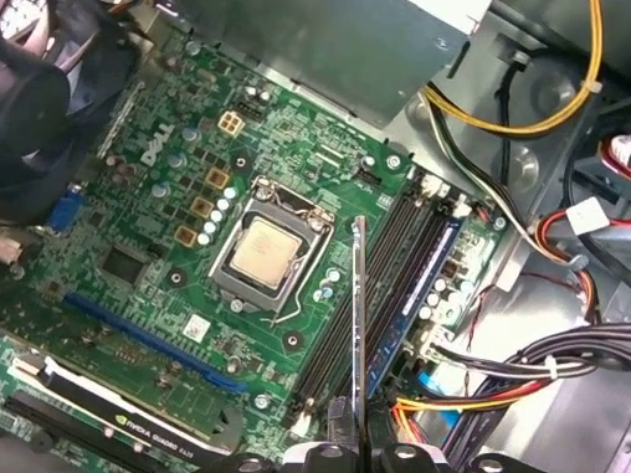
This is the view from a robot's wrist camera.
From this vantage point, how far off is the black fan at [20, 71]? Report lengths in cm. Answer in JSON.
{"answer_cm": 16.6}

From this vantage point, how far off is the spot at pixel [280, 143]? Report lengths in cm. Answer in JSON.
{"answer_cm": 28.2}

From this vantage point, how far off is the blue-labelled stick at [429, 284]? Report lengths in cm. Answer in JSON.
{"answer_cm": 26.5}

From this vantage point, how far off is the spot at pixel [209, 422]? Report lengths in cm. Answer in JSON.
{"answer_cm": 22.4}

From this vantage point, how far off is the processor socket at [270, 250]? Report lengths in cm. Answer in JSON.
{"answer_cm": 27.7}

From this vantage point, how far off is the spot at pixel [230, 373]? Report lengths in cm. Answer in JSON.
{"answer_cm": 28.3}

